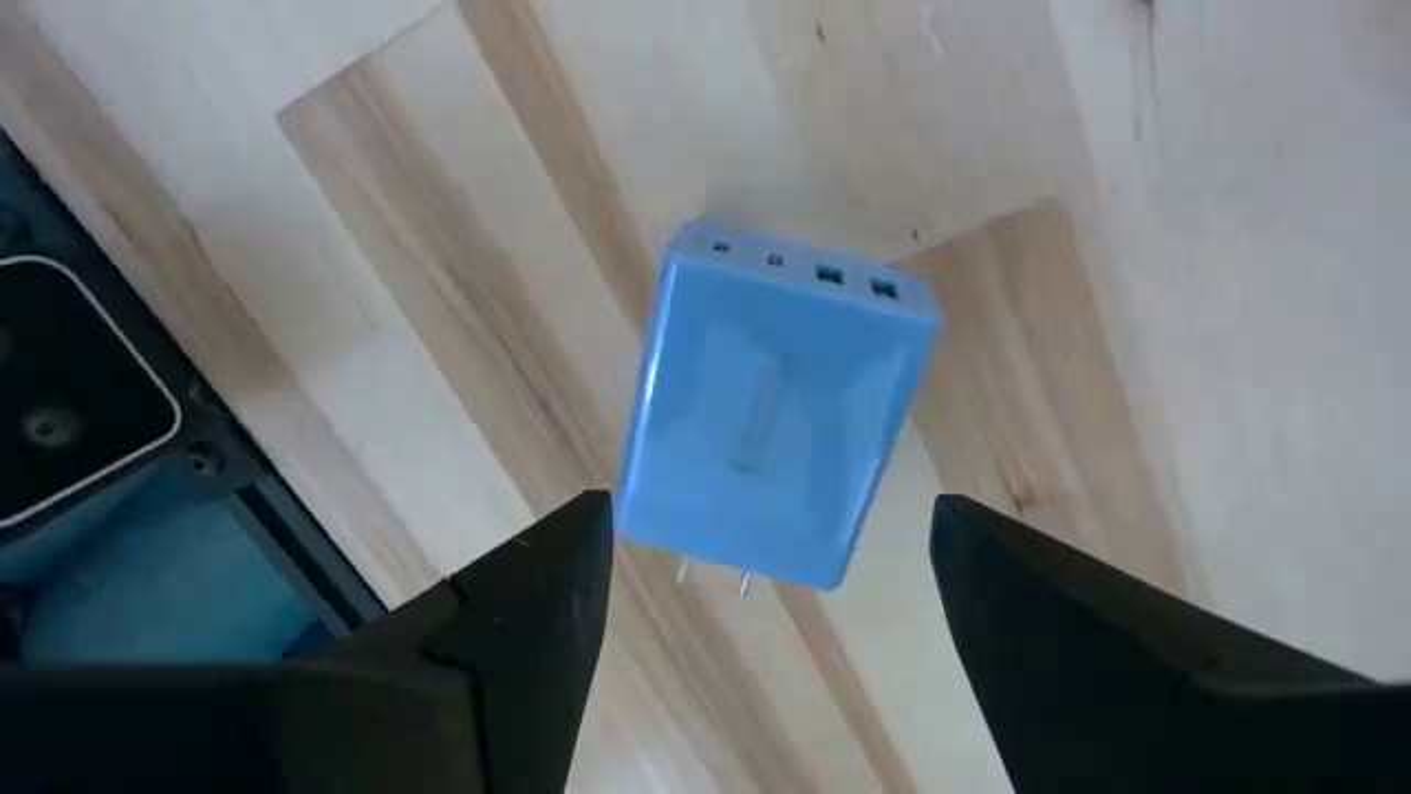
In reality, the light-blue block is 4 cm wide.
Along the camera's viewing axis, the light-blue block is 11 cm out.
